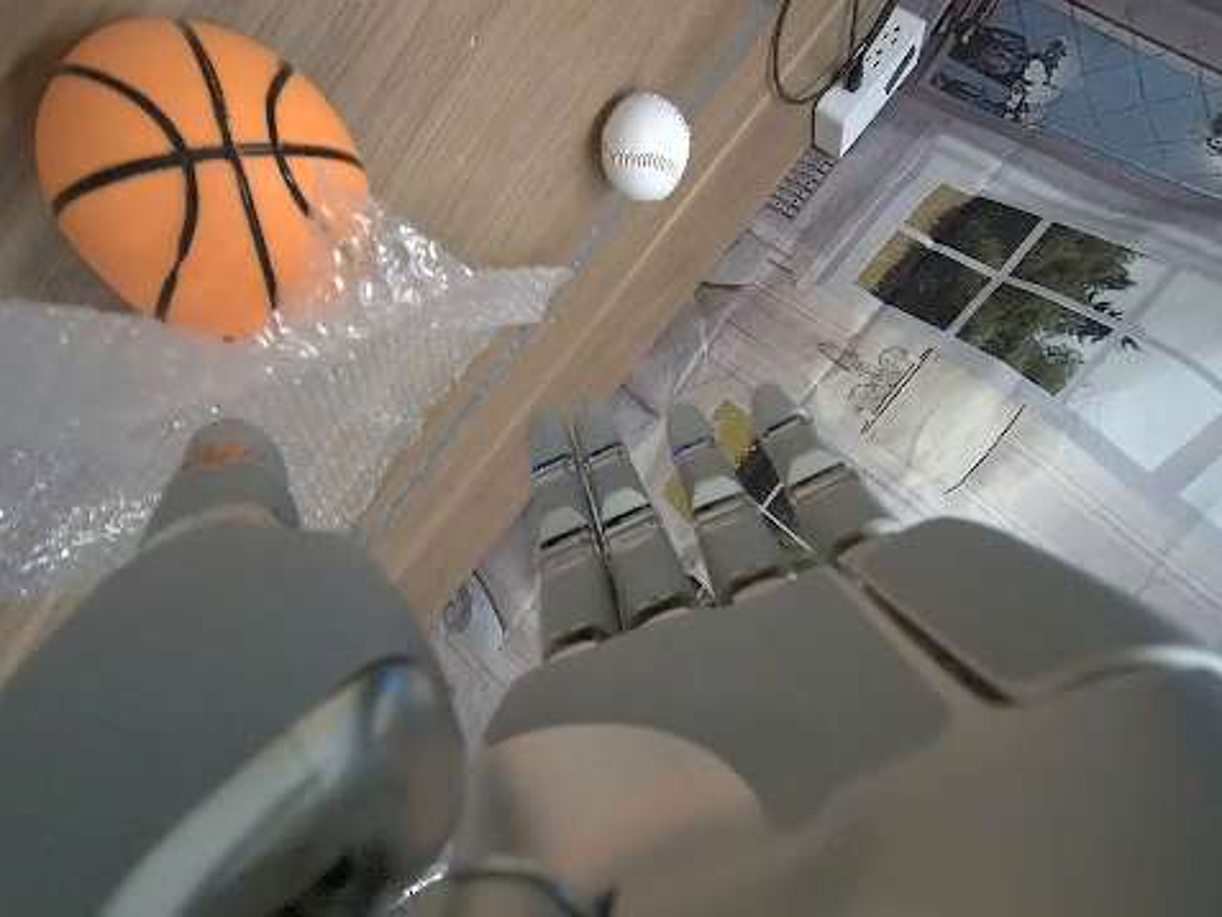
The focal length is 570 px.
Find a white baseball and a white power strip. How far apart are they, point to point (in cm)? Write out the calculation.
White baseball: pixel (646, 144), depth ≈ 45.0 cm
White power strip: pixel (869, 70), depth ≈ 68.1 cm
Offset in the image plane ≈ 35.0 cm
Depth offset = 68.1 - 45.0 = 23.1 cm
Straight-line distance = sqrt(offset in the image plane^2 + depth offset^2) = sqrt(35.0^2 + 23.1^2) = 41.9 cm
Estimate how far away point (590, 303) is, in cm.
61.5
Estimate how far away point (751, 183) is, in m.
0.717
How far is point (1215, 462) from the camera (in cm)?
54.8
